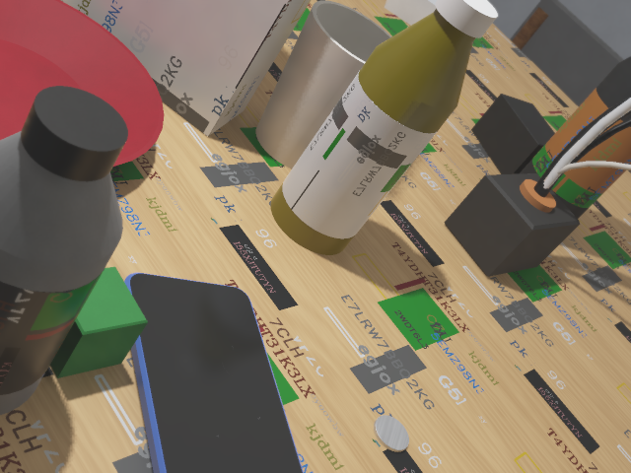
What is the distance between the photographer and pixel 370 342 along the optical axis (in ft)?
1.535

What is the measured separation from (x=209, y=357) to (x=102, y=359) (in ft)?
0.173

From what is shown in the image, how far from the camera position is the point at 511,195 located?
0.576 metres

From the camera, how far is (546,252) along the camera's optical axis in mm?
621

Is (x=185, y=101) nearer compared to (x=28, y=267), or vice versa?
(x=28, y=267)

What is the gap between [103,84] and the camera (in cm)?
48.9

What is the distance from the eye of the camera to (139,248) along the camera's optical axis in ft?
1.386

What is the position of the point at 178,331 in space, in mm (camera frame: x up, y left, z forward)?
(-44, 63, 385)

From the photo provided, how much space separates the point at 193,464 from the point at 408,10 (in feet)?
2.108

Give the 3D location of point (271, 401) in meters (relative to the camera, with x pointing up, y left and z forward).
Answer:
(-0.076, 0.020, 0.385)

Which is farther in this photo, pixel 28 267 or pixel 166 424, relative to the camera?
pixel 166 424

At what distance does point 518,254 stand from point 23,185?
40.3 centimetres

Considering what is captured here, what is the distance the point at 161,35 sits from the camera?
1.662ft

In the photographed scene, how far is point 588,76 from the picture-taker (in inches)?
64.77

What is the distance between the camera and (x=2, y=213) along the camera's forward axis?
10.13 inches

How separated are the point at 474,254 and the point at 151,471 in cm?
32.4

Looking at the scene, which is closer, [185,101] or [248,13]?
[248,13]
